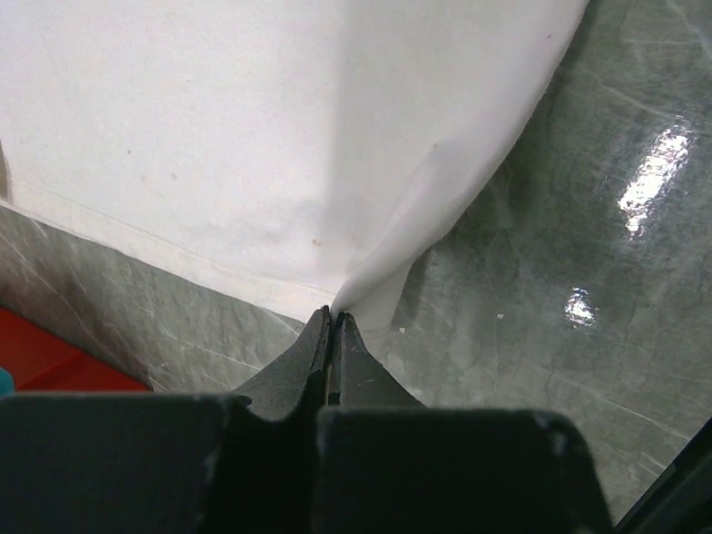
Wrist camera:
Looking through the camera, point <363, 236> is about 18 centimeters away.
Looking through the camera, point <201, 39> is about 18 centimeters away.
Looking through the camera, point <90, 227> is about 26 centimeters away.
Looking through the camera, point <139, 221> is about 24 centimeters away.
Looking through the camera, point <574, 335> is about 16 centimeters away.
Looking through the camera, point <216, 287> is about 24 centimeters away.
